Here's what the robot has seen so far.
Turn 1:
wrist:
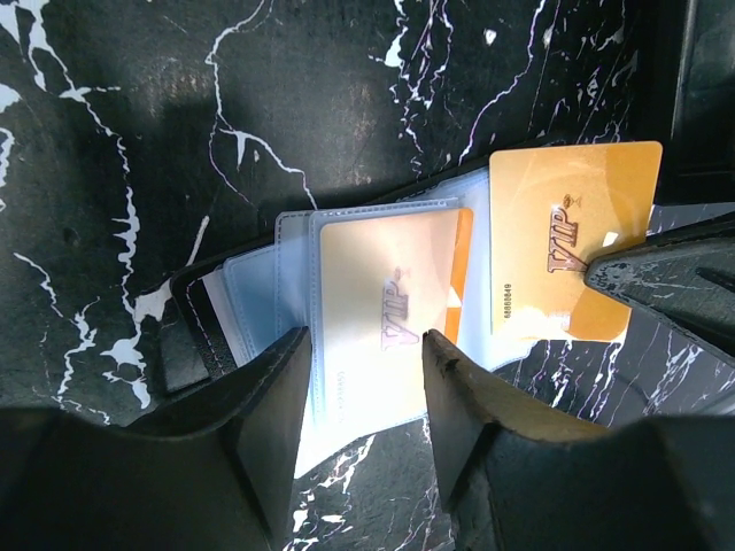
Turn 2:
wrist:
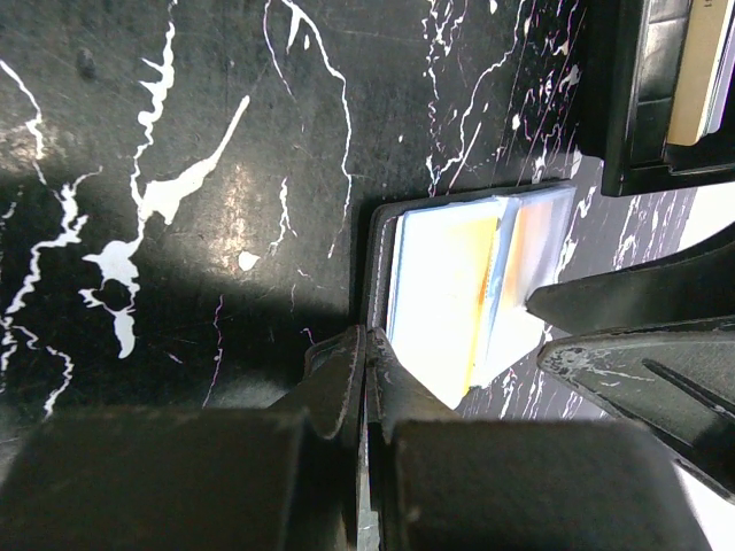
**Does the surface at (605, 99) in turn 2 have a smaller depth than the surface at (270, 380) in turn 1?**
no

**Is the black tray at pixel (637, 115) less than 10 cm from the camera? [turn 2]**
no

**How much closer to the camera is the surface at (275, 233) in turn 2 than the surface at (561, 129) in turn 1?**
6.0 cm

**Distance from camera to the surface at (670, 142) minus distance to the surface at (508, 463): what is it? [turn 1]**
10.4 cm

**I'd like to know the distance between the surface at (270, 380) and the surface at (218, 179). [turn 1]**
5.8 cm

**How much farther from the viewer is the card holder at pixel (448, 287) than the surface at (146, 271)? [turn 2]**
7.5 cm

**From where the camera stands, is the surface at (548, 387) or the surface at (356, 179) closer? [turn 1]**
the surface at (356, 179)

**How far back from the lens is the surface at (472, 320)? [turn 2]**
19.4 cm

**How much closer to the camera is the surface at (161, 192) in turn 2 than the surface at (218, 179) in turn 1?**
2.6 cm

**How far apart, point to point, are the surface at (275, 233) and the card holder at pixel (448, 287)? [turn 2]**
7.8 cm

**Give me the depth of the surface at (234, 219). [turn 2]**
10.9 cm

